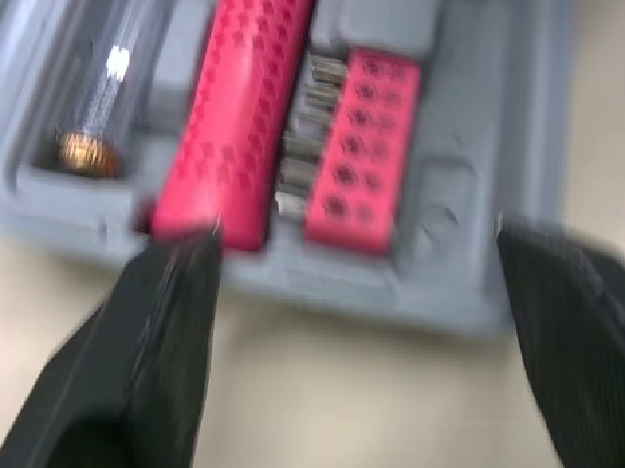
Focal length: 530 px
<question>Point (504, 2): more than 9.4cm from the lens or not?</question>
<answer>yes</answer>
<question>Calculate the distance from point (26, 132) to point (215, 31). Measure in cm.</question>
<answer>Around 4.9cm, point to point.</answer>
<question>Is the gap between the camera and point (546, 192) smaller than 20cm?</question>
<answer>yes</answer>
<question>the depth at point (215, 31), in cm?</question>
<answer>Looks like 12.6cm.</answer>
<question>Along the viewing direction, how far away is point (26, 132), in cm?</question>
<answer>It's roughly 12.1cm from the lens.</answer>
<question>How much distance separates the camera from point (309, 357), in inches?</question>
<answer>It's about 4.6in away.</answer>
